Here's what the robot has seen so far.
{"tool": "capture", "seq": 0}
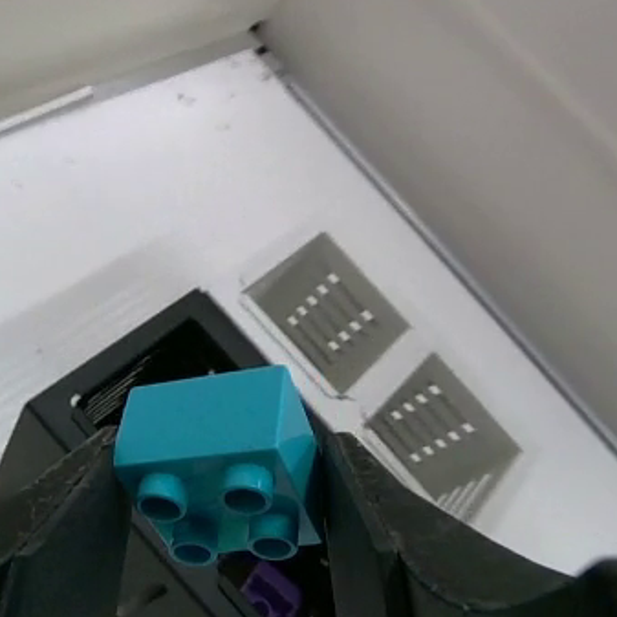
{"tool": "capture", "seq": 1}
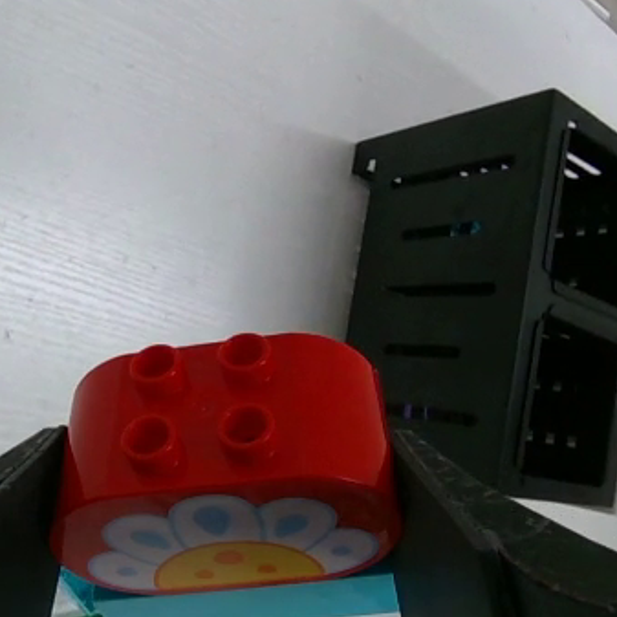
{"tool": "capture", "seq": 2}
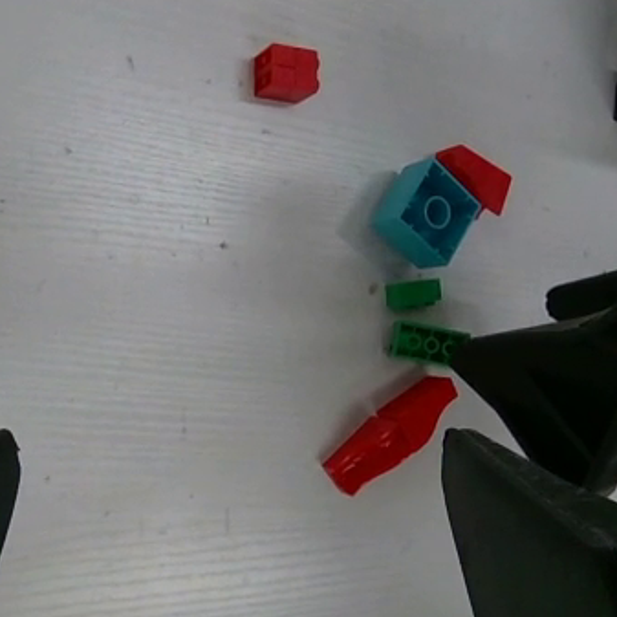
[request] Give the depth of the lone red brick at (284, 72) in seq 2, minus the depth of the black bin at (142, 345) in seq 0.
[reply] -0.057 metres.
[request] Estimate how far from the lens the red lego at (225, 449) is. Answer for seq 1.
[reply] 0.113 metres.
